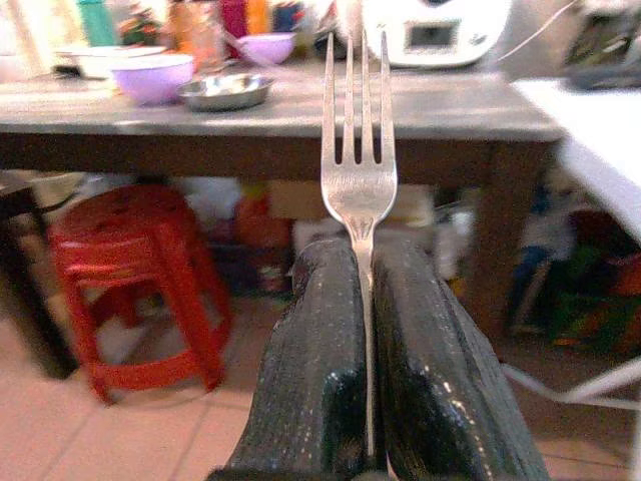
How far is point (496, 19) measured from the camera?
79.0cm

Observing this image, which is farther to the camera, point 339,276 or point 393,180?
point 393,180

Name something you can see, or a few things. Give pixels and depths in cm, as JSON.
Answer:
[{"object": "silver metal fork", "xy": [360, 187], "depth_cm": 11.9}]

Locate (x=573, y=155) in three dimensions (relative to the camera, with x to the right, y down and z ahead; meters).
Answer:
(0.292, -0.091, 0.464)

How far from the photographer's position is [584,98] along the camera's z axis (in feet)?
1.98

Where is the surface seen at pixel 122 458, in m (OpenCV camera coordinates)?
(-0.434, 0.493, 0.893)

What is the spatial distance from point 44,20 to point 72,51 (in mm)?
353

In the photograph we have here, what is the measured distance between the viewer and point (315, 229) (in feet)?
3.75

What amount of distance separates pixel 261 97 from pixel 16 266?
71.4 cm

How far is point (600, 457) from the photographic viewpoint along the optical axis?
0.85 m

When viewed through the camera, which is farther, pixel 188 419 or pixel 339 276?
pixel 188 419

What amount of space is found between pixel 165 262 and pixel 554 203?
83.9cm

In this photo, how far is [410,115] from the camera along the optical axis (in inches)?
21.29

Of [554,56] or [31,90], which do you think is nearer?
[31,90]

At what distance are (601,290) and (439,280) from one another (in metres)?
1.08

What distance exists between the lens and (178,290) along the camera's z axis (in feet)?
2.96

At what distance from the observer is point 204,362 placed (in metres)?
0.99

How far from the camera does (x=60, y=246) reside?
842 millimetres
